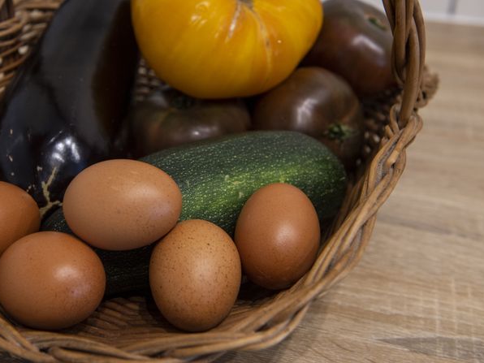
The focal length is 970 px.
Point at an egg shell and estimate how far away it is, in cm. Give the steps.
Pixel: (122, 204)
Edge pixels: (62, 207), (182, 200)
Apparent size = √((182 − 62)² + (207 − 200)²) = 120 px
Physical size ≈ 5.5 cm
Distance from the camera = focal length × physical size / apparent size = 970 × 5.5 / 120 = 44.5 cm
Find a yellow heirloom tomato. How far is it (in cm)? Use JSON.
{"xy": [222, 16], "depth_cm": 53.4}
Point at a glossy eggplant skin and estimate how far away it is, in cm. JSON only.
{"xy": [66, 97], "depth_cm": 53.8}
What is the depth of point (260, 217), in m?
0.458
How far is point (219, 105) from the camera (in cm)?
56.6
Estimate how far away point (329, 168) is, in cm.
51.8
